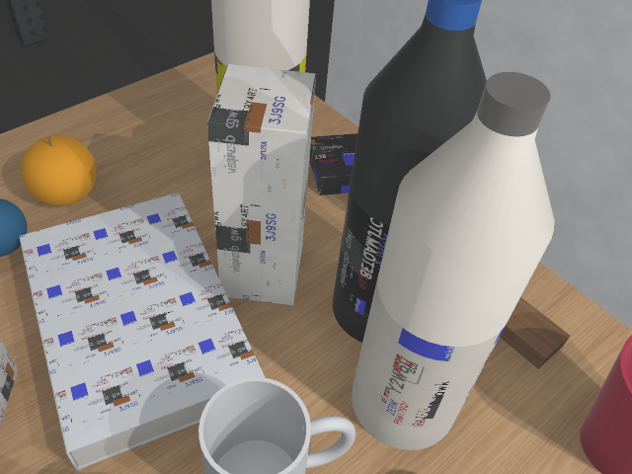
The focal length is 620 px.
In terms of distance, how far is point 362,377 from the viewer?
18.74 inches

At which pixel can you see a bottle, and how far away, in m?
(454, 267), 0.331 m

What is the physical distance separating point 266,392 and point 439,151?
0.679 feet

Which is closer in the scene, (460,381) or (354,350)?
(460,381)

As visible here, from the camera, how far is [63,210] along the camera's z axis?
644mm

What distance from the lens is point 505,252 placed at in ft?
1.064

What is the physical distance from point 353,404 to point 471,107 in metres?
0.265

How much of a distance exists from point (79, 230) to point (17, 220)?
5.8 cm

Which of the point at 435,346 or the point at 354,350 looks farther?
the point at 354,350

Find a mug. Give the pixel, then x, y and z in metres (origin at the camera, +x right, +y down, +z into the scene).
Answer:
[265, 431], at (-0.039, 0.149, 0.477)

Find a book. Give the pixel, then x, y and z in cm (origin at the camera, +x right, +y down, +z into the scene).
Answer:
[131, 326], at (-15.5, 7.5, 51.8)

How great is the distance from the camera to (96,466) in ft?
1.546

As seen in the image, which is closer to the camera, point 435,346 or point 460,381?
point 435,346

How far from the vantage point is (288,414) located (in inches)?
17.23

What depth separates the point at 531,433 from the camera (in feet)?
1.696

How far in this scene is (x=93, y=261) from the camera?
56.1 centimetres

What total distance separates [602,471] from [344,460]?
0.203 metres

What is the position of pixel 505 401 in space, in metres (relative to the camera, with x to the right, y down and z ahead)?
(0.160, 0.140, 0.534)

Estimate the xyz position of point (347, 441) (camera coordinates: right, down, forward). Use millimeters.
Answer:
(22, 146, 442)

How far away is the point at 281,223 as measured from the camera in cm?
50.2
